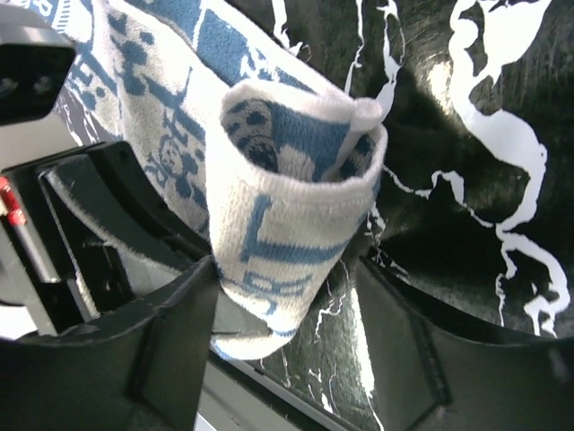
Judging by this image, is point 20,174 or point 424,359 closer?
point 424,359

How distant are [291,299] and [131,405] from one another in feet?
0.27

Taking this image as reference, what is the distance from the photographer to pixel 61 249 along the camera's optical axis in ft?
0.49

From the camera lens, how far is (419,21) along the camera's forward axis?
0.10m

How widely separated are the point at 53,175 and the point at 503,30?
0.527 feet

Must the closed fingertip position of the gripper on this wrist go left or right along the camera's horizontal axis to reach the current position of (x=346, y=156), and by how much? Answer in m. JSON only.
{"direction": "right", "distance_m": 0.020}

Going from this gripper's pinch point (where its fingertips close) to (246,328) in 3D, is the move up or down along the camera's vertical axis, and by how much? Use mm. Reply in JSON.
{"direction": "down", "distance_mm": 33}

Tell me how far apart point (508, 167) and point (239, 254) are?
0.290ft

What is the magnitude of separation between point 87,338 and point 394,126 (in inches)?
4.18

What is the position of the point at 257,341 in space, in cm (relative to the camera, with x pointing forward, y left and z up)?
(17.3, 1.6, -6.0)

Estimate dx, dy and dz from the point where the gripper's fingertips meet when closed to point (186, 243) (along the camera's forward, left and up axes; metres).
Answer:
(0.031, 0.052, 0.007)

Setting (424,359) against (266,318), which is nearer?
(424,359)

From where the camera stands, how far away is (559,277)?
0.334 feet

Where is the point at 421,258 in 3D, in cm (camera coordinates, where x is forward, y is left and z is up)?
(13.2, -4.9, -1.5)

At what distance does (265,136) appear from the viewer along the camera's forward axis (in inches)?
4.45

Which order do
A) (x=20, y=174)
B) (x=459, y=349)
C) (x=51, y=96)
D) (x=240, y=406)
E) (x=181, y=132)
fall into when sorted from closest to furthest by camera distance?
(x=459, y=349), (x=20, y=174), (x=51, y=96), (x=181, y=132), (x=240, y=406)

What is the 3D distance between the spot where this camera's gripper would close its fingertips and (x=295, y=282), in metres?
0.02

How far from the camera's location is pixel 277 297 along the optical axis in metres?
0.14

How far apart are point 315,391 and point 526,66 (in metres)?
0.21

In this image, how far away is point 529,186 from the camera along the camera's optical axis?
9.8cm

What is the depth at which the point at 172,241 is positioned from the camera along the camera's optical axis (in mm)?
179

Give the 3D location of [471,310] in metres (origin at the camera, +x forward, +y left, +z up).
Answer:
(0.126, -0.065, -0.033)

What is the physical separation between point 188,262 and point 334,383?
0.369 ft

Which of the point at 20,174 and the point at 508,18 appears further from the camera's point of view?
the point at 20,174

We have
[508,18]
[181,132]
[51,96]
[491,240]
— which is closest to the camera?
[508,18]

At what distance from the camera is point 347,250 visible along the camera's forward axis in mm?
157

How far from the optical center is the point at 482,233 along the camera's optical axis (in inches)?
4.42
